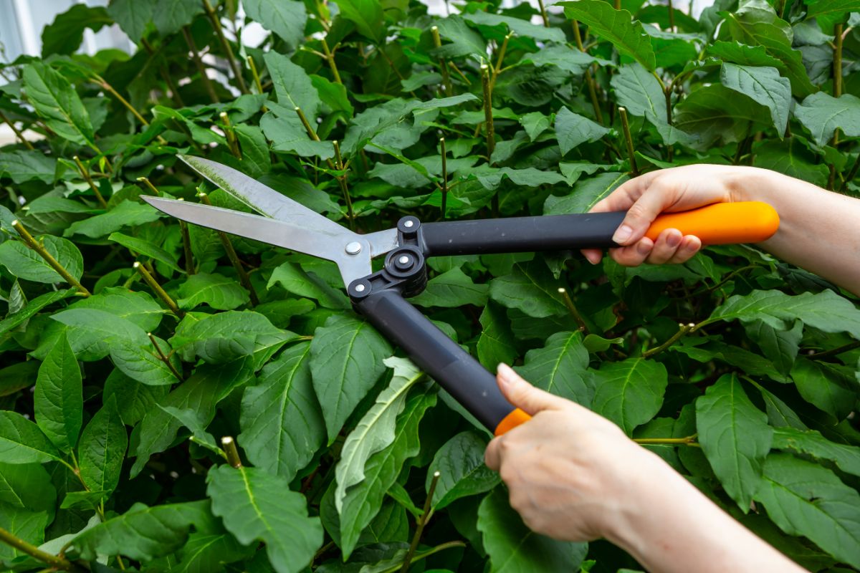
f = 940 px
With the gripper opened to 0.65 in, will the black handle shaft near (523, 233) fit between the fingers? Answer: Nope
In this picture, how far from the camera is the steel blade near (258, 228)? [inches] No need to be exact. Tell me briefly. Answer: Close to 32 in.
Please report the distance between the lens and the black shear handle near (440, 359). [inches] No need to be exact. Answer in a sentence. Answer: That's 29 in.
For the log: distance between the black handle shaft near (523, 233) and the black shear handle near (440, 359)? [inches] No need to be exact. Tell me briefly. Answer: Roughly 6 in in a straight line.
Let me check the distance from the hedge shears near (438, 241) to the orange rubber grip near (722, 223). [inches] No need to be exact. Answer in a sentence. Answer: It's about 10 in.
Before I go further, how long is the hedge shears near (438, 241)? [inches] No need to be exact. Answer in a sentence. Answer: That's around 21 in.
